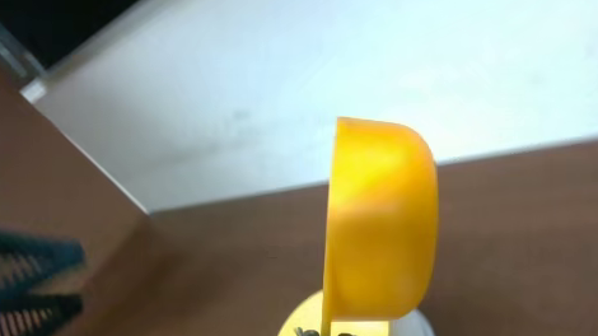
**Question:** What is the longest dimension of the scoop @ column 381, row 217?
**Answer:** 2.0 inches

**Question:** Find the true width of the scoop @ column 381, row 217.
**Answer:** 1.0 inches

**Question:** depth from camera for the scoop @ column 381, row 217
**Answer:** 3.7 inches

